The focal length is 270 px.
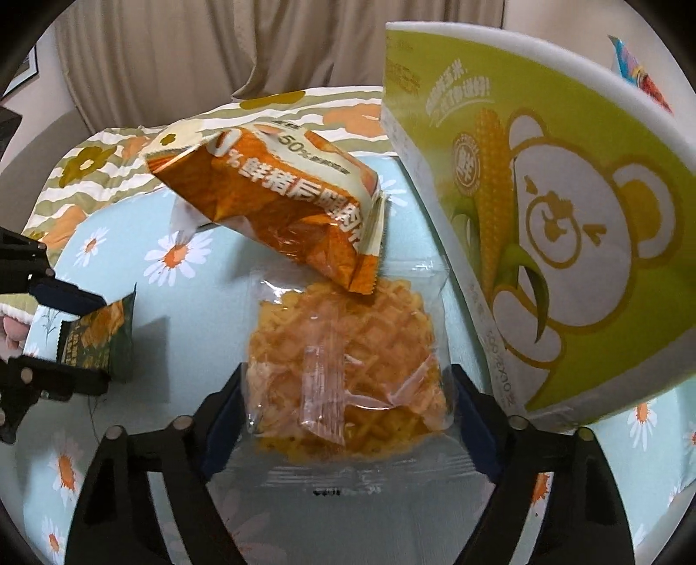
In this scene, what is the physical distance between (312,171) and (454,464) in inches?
5.72

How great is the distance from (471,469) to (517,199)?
0.115m

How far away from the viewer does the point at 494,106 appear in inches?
2.65

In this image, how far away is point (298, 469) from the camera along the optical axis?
0.097 meters

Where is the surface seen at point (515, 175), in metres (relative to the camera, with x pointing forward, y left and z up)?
(0.072, -0.057, 0.042)

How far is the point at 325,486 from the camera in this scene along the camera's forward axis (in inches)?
3.74

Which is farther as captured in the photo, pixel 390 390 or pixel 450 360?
pixel 450 360

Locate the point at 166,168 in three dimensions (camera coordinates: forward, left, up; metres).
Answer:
(0.082, 0.076, 0.053)

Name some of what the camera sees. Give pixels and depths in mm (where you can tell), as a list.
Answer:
- clear wrapper (348,361)
- orange snack bag (279,204): 103 mm

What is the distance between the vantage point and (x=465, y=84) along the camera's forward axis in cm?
7.7

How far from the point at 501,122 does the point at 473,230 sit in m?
0.053

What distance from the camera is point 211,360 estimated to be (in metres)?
0.127

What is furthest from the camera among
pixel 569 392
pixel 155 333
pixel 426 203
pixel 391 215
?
pixel 391 215

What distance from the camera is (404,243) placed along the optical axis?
169mm

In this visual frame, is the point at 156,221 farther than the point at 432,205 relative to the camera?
Yes

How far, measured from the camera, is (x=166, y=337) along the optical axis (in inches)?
5.19

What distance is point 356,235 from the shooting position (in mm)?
110

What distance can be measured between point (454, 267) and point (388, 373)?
0.235 ft
